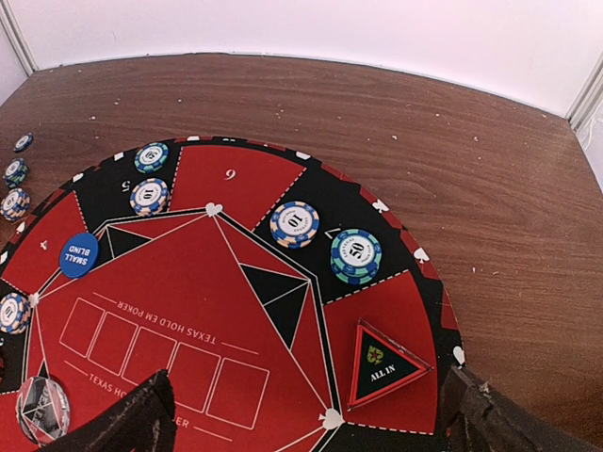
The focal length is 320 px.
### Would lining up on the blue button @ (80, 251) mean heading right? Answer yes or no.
No.

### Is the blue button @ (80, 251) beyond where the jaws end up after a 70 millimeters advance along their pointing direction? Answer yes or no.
Yes.

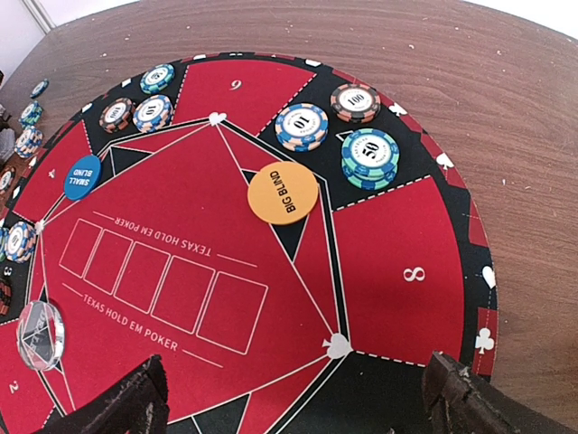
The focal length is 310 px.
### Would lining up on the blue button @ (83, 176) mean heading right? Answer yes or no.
No.

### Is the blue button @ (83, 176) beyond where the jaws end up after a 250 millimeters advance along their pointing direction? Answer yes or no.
No.

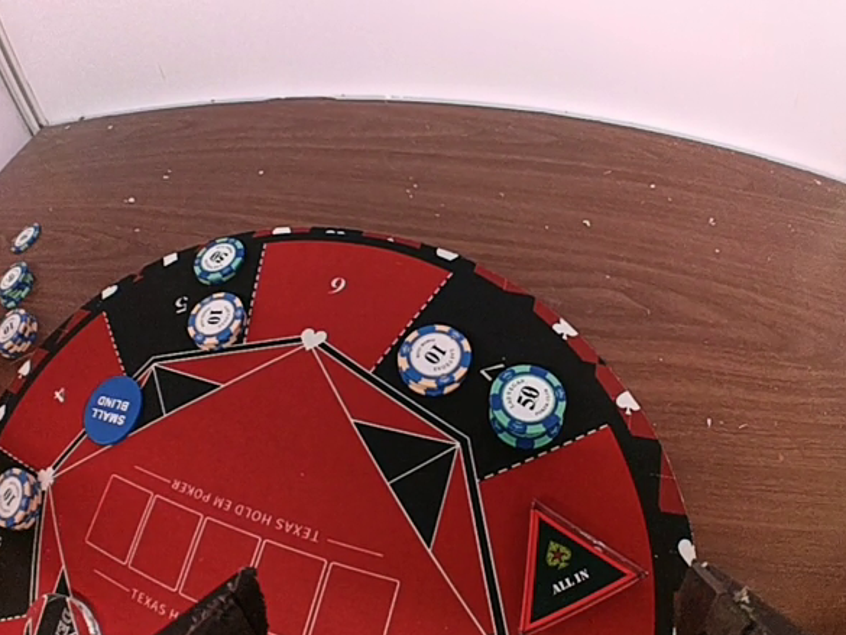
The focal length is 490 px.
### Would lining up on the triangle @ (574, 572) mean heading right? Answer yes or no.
Yes.

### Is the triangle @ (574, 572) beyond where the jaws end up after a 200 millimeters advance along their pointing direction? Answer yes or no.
No.

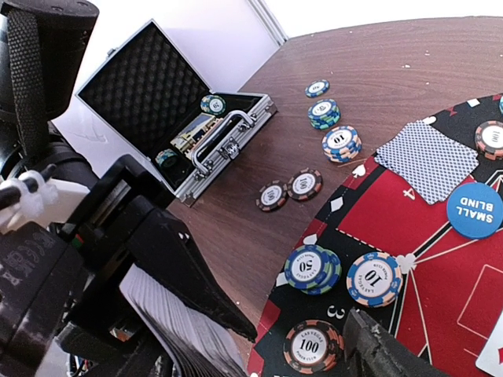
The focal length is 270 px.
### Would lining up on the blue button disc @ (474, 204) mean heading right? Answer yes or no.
Yes.

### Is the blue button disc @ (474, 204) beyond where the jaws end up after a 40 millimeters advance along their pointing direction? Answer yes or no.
Yes.

